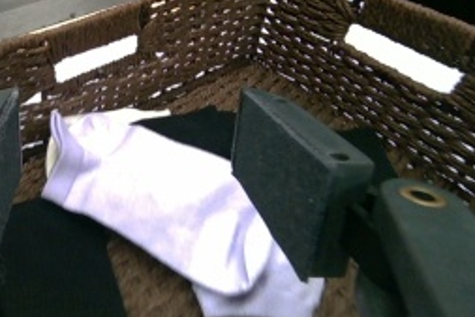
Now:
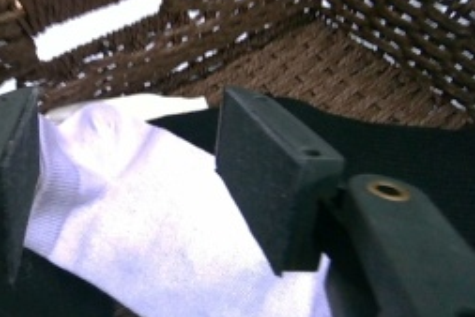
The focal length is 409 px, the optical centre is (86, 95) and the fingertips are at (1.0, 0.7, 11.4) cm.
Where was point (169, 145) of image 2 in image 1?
[143, 134]
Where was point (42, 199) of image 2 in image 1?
[59, 166]
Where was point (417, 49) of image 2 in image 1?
[318, 78]
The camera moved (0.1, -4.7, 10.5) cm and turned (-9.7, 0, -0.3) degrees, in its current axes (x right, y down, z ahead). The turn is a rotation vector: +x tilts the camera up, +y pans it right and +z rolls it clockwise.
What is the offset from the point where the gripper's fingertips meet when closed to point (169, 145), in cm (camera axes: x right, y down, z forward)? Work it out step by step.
Same point in image 1: (143, 134)
Lens distortion: small
Corrected for the turn = (143, 134) rotated by (9.7, 0, 0.3) degrees = (143, 65)
Shift in y = 65 - 145 = -80 px
Pixels from centre = 65 - 95 = -30 px
Depth = (focal length · move down - pixels from centre · move ahead) / shift = (409 · (-4.7) - (-30) · 10.5) / (-80) = (-1922.3 - (-315)) / (-80) = -1607.3 / (-80) = 20.1 cm
Right of the camera = (x - centre x) · depth / focal length = (169 - 86) · 20.1 / 409 = 4.1 cm
Down from the camera = (y - centre y) · depth / focal length = (145 - 95) · 20.1 / 409 = 2.5 cm
From the fingertips = (right, down, depth) - fingertips = (4.1, 2.5, 20.1) - (1.0, 0.7, 11.4) = (3.1, 1.8, 8.7) cm
Between the fingers? no
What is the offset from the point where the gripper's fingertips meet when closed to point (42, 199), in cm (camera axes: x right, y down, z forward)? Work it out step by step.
Same point in image 1: (59, 166)
Lens distortion: small
Corrected for the turn = (59, 166) rotated by (9.7, 0, 0.3) degrees = (59, 96)
Shift in y = 96 - 199 = -103 px
Pixels from centre = 96 - 95 = 1 px
Depth = (focal length · move down - pixels from centre · move ahead) / shift = (409 · (-4.7) - 1 · 10.5) / (-103) = (-1922.3 - 10.5) / (-103) = -1932.8 / (-103) = 18.8 cm
Right of the camera = (x - centre x) · depth / focal length = (42 - 86) · 18.8 / 409 = -2.0 cm
Down from the camera = (y - centre y) · depth / focal length = (199 - 95) · 18.8 / 409 = 4.8 cm
From the fingertips = (right, down, depth) - fingertips = (-2.0, 4.8, 18.8) - (1.0, 0.7, 11.4) = (-3.0, 4.1, 7.4) cm
Between the fingers? no
